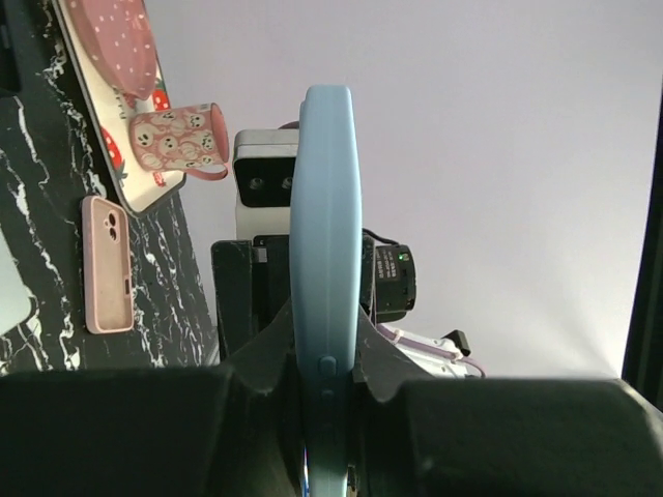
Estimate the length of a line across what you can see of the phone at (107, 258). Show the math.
Actual size ≈ 15.5 cm
Endpoints: (105, 198), (110, 333)
Apparent size = √((110 − 105)² + (333 − 198)²) = 135 px
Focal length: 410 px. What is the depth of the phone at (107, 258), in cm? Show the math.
Depth = focal length × actual size ÷ apparent size = 410 × 15.5 ÷ 135 = 47.1 cm
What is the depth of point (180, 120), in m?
0.556
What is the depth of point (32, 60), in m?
0.388
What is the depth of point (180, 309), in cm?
66.7
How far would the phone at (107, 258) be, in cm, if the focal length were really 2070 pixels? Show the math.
Depth = focal length × actual size ÷ apparent size = 2070 × 15.5 ÷ 135 = 237.7 cm
